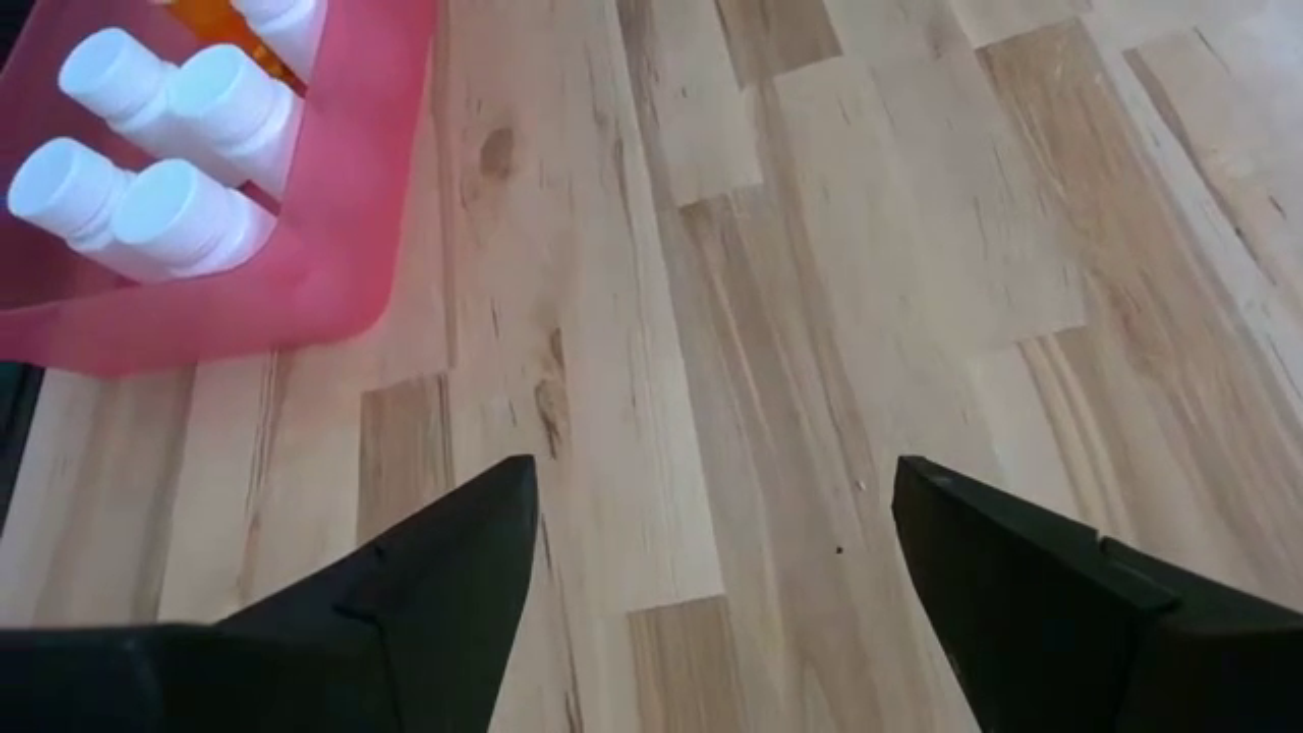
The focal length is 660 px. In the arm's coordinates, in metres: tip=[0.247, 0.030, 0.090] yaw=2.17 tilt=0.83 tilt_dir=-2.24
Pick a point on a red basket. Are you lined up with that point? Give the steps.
Red basket: at (92, 324)
Spot straight below the gripper: (801, 565)
Gap right in the image ≈ -0.254 m
Gap up in the image ≈ 0.091 m
Image right, in the arm's axes = (cos(yaw), sin(yaw)) = (cos(2.17), sin(2.17)) = (-0.564, 0.826)
Image up, in the arm's axes = (-sin(yaw), cos(yaw)) = (-0.826, -0.564)
Move = gap right · image right + gap up · image up = -0.254 · (-0.564, 0.826) + 0.091 · (-0.826, -0.564) = (0.068, -0.261) m
Goal = tip + move = (0.247, 0.030) + (0.068, -0.261) = (0.315, -0.231) m
Distance to move = √(0.068² + (-0.261)²) = 0.270 m
Lined up (within 0.02 m)? 0.270 ≥ 0.02, so no
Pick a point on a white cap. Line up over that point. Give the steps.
White cap: at (115, 72)
Spot straight below the gripper: (801, 565)
Gap right in the image ≈ -0.256 m
Gap up in the image ≈ 0.198 m
Image right, in the arm's axes = (cos(yaw), sin(yaw)) = (cos(2.17), sin(2.17)) = (-0.564, 0.826)
Image up, in the arm's axes = (-sin(yaw), cos(yaw)) = (-0.826, -0.564)
Move = gap right · image right + gap up · image up = -0.256 · (-0.564, 0.826) + 0.198 · (-0.826, -0.564) = (-0.019, -0.323) m
Goal = tip + move = (0.247, 0.030) + (-0.019, -0.323) = (0.228, -0.293) m
Distance to move = √((-0.019)² + (-0.323)²) = 0.324 m
Lined up to begin with (within 0.02 m)? 0.324 ≥ 0.02, so no
